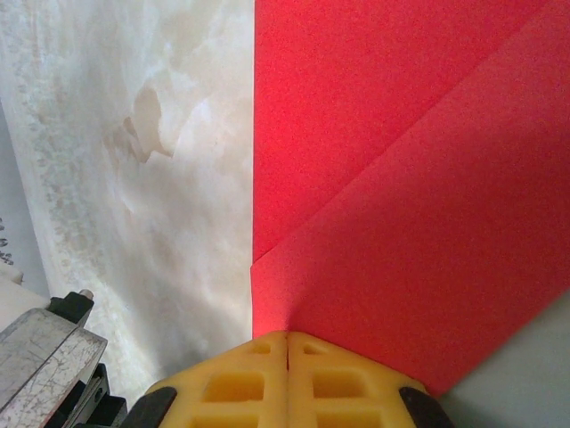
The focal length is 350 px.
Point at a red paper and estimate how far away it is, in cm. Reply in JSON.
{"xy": [440, 250], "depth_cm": 5.8}
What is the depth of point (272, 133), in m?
0.081
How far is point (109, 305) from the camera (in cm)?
25.5
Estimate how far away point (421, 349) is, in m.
0.065
